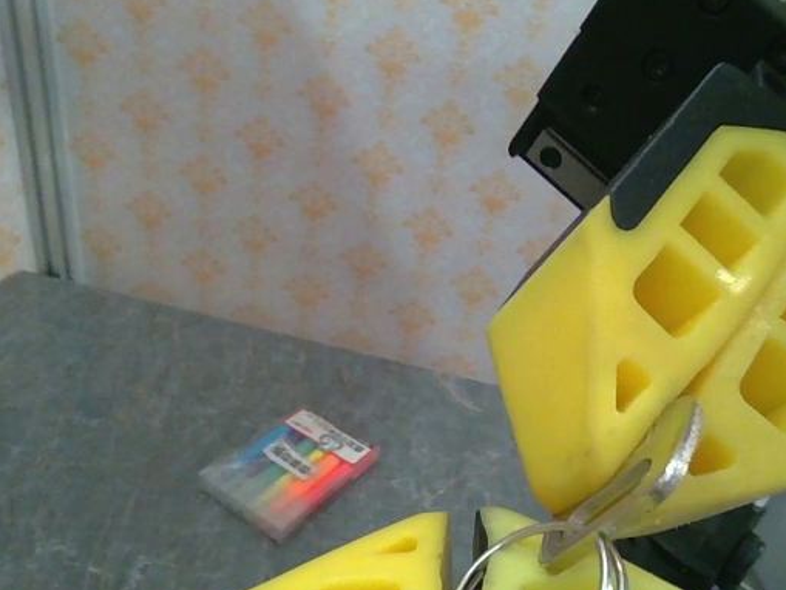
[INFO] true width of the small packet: 12.6 centimeters
